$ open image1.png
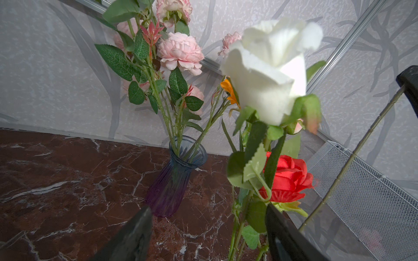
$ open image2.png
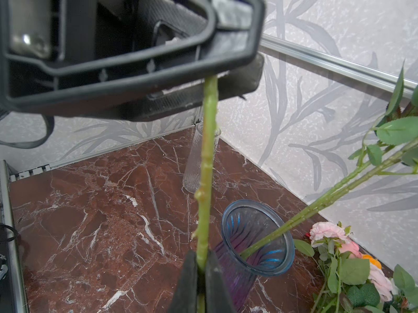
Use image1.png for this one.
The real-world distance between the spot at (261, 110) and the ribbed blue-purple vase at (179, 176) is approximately 12.8 in.
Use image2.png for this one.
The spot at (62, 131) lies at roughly 21.2 in from the camera.
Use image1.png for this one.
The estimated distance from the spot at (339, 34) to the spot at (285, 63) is 34.8 in.
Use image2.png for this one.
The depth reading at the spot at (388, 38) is 17.0 in.
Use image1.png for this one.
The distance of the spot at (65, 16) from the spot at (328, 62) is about 39.2 in.
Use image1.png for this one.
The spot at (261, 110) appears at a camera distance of 3.2 in.
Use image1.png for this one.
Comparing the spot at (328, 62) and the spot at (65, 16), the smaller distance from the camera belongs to the spot at (65, 16).
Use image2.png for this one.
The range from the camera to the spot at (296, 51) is 21.4 in.
